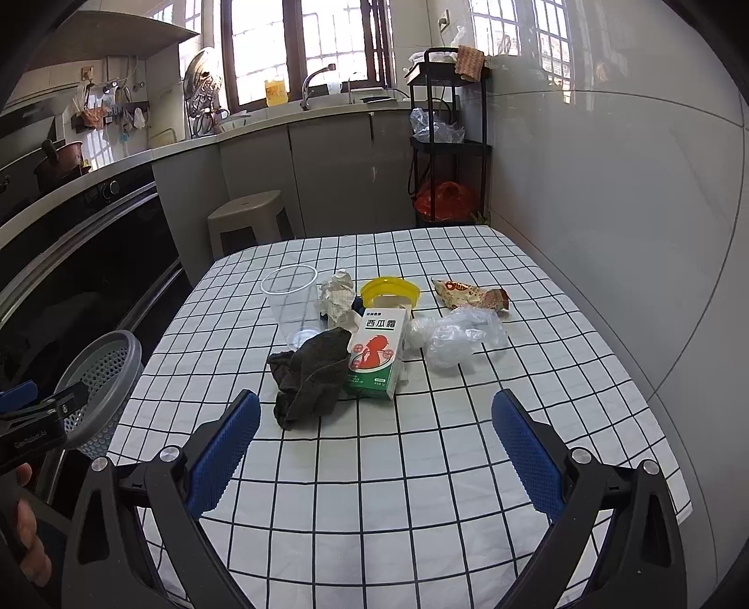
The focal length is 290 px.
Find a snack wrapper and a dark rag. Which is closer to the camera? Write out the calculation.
Snack wrapper: pixel (456, 294), depth ≈ 40.6 cm
Dark rag: pixel (310, 375), depth ≈ 26.4 cm
Depths: 26.4 < 40.6
Closer: dark rag
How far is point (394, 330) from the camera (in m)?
0.304
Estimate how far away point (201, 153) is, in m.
0.879
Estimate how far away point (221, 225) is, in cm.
93.8
